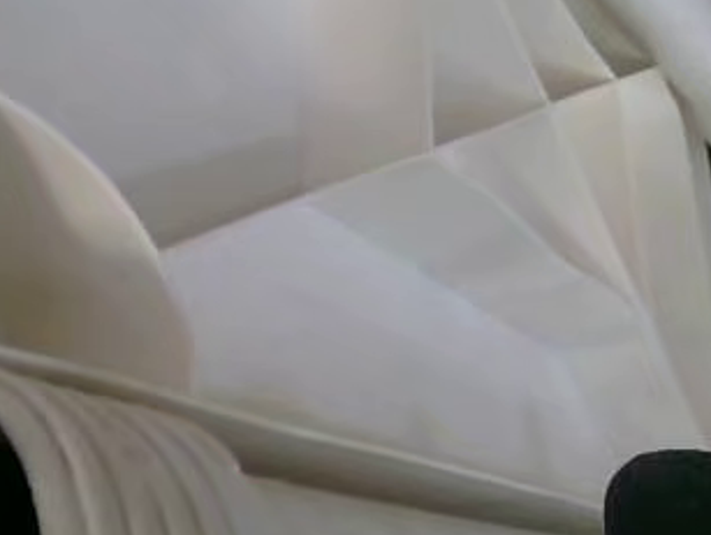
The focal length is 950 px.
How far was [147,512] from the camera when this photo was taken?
78mm

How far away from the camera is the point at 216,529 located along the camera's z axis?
8.5cm

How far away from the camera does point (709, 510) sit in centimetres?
8.3

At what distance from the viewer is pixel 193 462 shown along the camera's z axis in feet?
0.288
